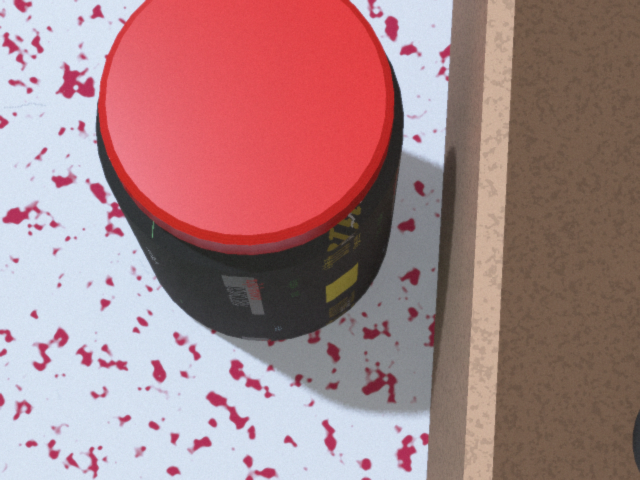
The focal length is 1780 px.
Q1. Checking: how far is the jar at (254,157) from my camera right now? No need to be exact.
A1. About 42 cm.

Q2. The spot at (445,456) and the spot at (547,246): which is further from the camera?
A2. The spot at (547,246).

Q3. For this image, determine the depth of the spot at (177,330). No need to be exact.
A3. About 54 cm.

Q4. Tell me: the spot at (328,73) or the spot at (595,264), which is nearer the camera?
A4. The spot at (328,73).

Q5. Quick one: depth of the spot at (321,464)? No need to be exact.
A5. About 53 cm.

Q6. What's the camera depth reading for the spot at (390,349)? No need to be exact.
A6. About 54 cm.

